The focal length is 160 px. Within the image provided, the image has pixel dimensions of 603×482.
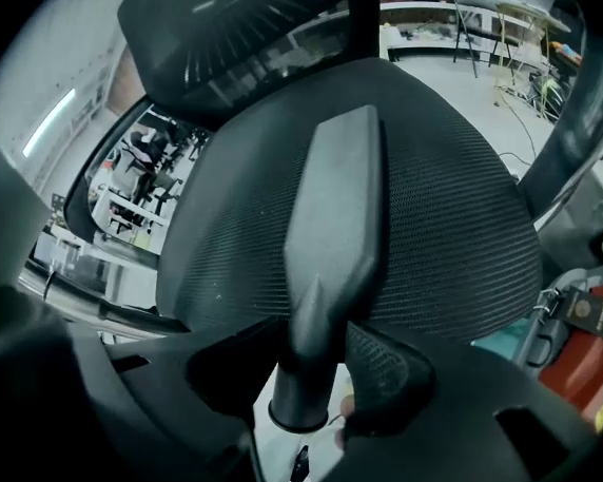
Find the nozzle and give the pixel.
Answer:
(333,231)

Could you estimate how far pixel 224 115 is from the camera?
315 millimetres

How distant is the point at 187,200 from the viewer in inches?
10.10

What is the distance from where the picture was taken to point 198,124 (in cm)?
31.9

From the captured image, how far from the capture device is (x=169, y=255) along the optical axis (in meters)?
0.23

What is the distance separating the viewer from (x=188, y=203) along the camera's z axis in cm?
25.0

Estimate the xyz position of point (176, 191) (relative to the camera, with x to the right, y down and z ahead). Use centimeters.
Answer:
(-179.7, -70.6, 193.4)

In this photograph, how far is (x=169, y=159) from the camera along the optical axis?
9.401ft

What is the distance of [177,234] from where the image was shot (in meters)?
0.23

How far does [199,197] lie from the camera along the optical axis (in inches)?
9.09

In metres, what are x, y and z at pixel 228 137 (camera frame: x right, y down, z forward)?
(-0.144, -0.199, 0.266)
